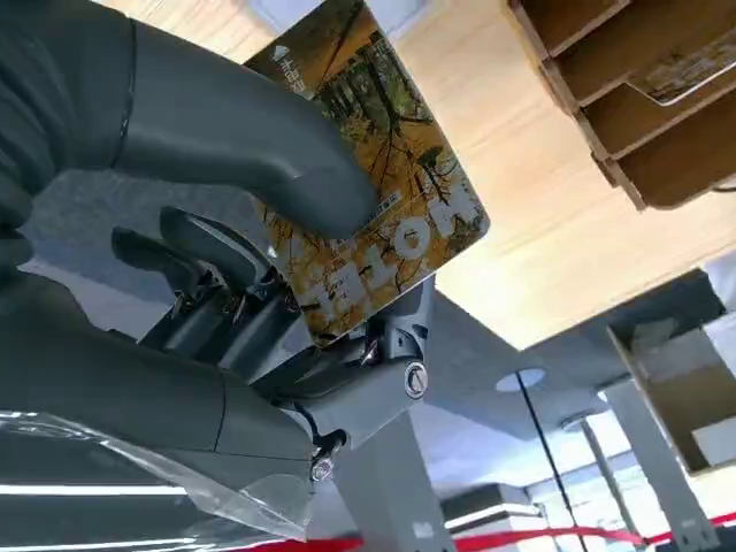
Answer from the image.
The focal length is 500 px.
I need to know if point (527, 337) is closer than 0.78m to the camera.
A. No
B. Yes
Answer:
B
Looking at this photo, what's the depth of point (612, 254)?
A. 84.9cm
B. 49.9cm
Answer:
B
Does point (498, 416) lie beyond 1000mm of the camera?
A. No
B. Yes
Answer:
B
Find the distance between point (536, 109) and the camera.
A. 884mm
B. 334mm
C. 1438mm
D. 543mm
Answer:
B
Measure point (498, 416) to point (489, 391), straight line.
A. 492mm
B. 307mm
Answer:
A
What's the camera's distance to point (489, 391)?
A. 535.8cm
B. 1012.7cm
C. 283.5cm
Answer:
C
